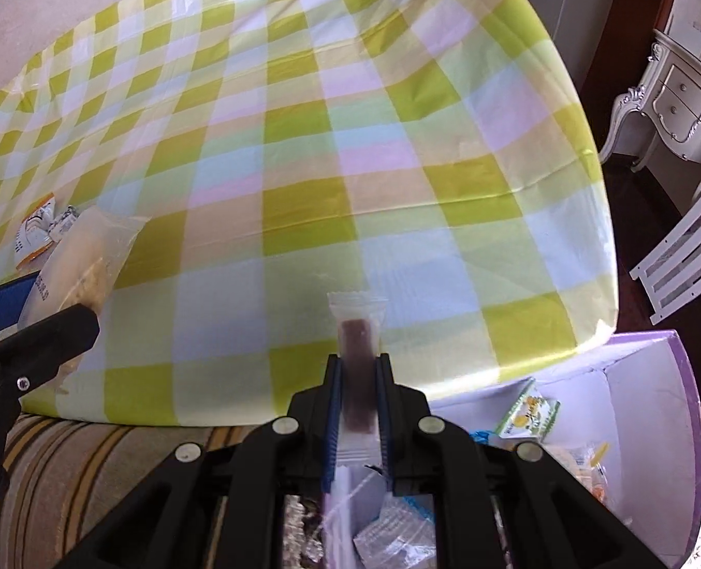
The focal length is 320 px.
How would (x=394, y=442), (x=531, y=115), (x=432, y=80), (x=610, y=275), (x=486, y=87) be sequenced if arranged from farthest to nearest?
(x=432, y=80), (x=486, y=87), (x=531, y=115), (x=610, y=275), (x=394, y=442)

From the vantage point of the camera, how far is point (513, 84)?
0.584 feet

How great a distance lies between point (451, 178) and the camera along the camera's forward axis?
0.20 m

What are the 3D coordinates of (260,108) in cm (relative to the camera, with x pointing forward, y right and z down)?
(25.9, -8.6, -16.5)

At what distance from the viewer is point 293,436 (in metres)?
0.07

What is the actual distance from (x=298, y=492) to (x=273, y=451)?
0.040 feet

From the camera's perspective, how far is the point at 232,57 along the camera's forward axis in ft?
1.05

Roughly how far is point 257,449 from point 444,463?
0.04m

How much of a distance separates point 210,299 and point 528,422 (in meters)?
0.26

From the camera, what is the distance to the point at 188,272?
179 millimetres

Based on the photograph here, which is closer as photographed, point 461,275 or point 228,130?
point 461,275

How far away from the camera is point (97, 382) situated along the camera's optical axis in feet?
0.48

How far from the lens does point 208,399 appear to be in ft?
0.47

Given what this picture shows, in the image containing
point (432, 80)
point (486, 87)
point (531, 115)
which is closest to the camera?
point (531, 115)

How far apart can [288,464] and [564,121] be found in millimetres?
236

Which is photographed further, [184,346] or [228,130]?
[228,130]

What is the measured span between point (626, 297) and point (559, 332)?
41.29 inches

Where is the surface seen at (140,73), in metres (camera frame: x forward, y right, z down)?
(0.331, -0.327, -0.325)

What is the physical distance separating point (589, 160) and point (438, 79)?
5.67 inches

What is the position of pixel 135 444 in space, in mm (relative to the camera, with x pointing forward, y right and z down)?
(125, -115, 84)

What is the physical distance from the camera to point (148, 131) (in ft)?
0.87

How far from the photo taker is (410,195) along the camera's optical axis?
0.653ft

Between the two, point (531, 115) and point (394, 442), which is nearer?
point (394, 442)
